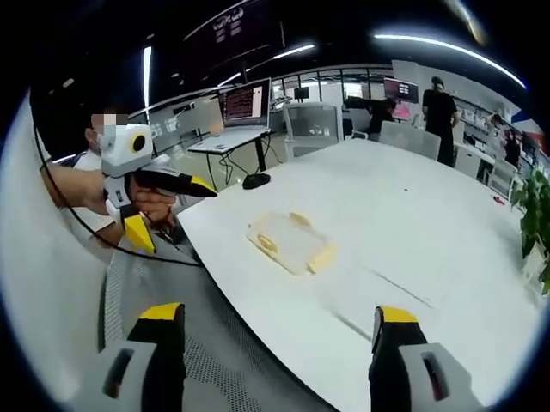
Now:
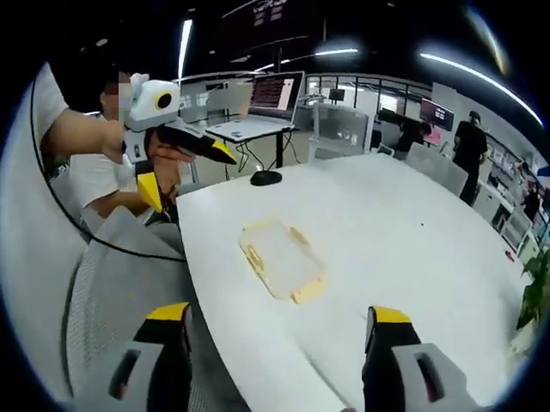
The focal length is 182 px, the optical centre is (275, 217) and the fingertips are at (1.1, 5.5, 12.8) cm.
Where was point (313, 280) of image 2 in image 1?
[322, 252]
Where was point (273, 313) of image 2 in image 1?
[293, 288]
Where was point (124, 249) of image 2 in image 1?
[147, 255]
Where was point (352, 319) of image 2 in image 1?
[366, 277]
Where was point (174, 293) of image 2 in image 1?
[201, 293]
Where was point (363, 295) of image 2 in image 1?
[370, 256]
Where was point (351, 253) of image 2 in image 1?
[349, 225]
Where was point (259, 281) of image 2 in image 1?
[275, 264]
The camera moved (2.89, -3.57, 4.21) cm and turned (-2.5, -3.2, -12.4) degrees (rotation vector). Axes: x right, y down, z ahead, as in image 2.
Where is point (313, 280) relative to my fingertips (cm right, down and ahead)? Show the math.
In image 1: (322, 252)
Lens distortion: too large to triangulate
Depth ≈ 29.4 cm
Right of the camera ≈ 6.6 cm
Down from the camera ≈ 10.8 cm
Offset = (right, down, depth) - fingertips = (6.6, 10.8, 29.4) - (1.1, 5.5, 12.8) = (5.5, 5.3, 16.6) cm
Between the fingers? no
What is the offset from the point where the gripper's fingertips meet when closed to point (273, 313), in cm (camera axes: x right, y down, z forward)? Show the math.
In image 1: (293, 288)
Lens distortion: too large to triangulate
Depth ≈ 24.8 cm
Right of the camera ≈ -0.3 cm
Down from the camera ≈ 14.6 cm
Offset = (right, down, depth) - fingertips = (-0.3, 14.6, 24.8) - (1.1, 5.5, 12.8) = (-1.4, 9.1, 12.0) cm
Between the fingers? no
